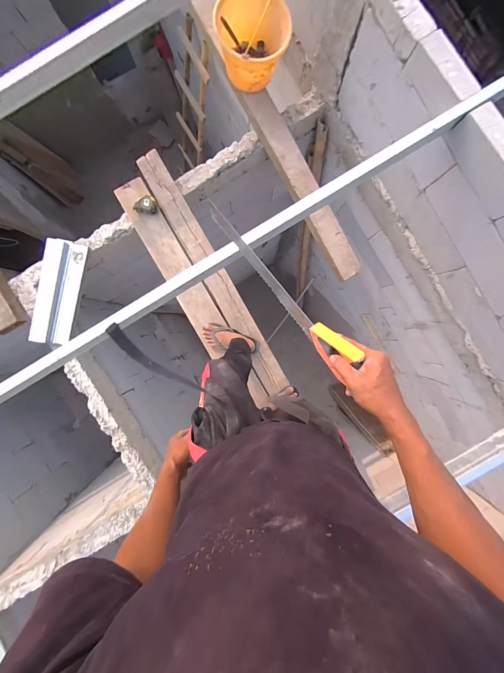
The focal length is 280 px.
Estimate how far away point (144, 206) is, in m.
1.323
